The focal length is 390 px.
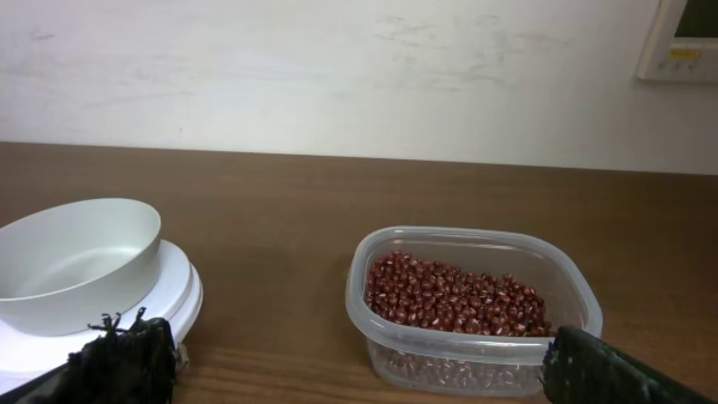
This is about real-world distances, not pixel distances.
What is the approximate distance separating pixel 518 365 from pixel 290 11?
1.672 ft

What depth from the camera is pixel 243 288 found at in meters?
0.362

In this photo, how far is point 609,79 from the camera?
53.3 centimetres

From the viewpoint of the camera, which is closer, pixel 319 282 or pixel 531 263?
pixel 531 263

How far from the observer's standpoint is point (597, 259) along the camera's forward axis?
0.402 metres

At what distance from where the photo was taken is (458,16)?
0.516 metres

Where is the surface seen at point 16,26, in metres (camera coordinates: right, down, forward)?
(-0.508, -0.260, 0.580)

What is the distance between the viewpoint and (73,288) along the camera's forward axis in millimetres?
236

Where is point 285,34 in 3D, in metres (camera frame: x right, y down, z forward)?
(-0.103, -0.237, 0.549)

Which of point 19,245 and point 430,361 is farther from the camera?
point 19,245

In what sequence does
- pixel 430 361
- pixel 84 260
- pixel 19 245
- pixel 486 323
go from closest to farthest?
pixel 430 361, pixel 486 323, pixel 19 245, pixel 84 260

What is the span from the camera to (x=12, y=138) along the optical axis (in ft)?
2.201

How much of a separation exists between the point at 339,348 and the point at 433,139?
38.7 centimetres

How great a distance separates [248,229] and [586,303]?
0.339 meters

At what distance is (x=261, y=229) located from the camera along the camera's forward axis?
1.463 feet

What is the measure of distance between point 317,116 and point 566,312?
0.447 meters

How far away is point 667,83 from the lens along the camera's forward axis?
1.726 ft

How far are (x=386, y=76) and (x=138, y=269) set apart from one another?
41.8cm

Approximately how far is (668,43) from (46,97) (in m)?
0.914

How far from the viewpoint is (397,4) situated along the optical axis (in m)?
0.517

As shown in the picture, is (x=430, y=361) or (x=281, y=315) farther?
(x=281, y=315)

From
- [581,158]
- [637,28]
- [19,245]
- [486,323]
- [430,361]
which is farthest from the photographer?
[581,158]

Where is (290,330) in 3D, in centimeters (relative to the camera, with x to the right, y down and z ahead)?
(-5.6, 10.5, 31.9)
